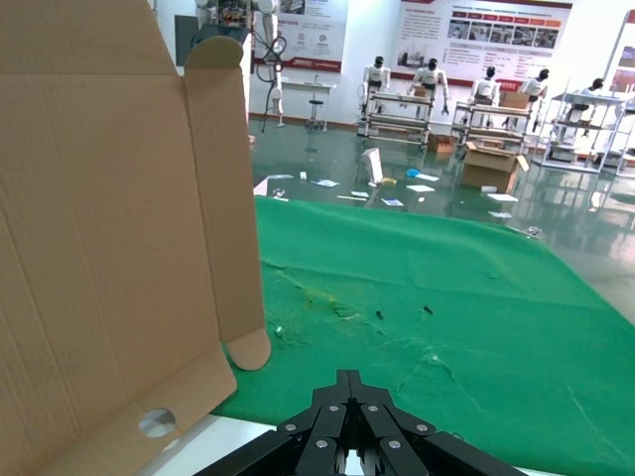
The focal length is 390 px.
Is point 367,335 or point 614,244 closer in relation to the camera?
point 367,335

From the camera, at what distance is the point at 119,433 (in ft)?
0.88

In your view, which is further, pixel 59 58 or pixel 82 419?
pixel 82 419

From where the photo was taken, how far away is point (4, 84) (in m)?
0.19

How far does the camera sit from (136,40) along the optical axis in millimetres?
236

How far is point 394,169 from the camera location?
4.89 meters

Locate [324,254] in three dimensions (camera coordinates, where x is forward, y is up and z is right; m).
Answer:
(0.617, -0.022, 0.008)

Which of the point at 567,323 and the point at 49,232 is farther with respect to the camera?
the point at 567,323

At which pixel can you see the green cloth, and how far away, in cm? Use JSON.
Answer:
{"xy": [446, 298], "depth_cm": 52.6}

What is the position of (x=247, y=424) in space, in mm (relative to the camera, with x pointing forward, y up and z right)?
(308, -147, -57)

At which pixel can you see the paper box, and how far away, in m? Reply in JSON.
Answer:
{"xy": [109, 238], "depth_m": 0.250}

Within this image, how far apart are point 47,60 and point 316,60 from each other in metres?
6.82

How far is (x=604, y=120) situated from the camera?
17.719 feet

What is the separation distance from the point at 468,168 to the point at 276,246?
428.6cm

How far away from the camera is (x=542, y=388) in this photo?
15.00 inches

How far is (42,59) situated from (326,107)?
670.6 cm

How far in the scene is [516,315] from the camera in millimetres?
500

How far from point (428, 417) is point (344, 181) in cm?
388.1

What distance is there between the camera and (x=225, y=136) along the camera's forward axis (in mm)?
294
